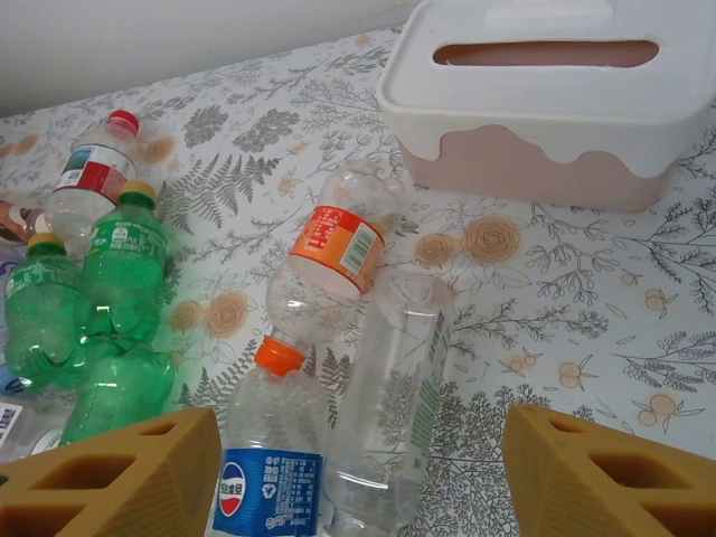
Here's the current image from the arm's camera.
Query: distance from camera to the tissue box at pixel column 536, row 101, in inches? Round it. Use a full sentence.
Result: Looking through the camera, the tissue box at pixel column 536, row 101 is about 10 inches away.
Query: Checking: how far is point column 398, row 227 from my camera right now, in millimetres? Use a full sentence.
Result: The camera is separated from point column 398, row 227 by 347 millimetres.
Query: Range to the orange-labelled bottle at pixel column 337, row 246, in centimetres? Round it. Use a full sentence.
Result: Along the camera's viewing axis, the orange-labelled bottle at pixel column 337, row 246 is 29 centimetres out.
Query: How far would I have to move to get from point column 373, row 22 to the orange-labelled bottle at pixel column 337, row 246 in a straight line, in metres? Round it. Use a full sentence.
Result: Taking depth into account, point column 373, row 22 and the orange-labelled bottle at pixel column 337, row 246 are 0.37 metres apart.
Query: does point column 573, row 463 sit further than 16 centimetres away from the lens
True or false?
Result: False
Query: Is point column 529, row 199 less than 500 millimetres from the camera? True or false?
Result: True
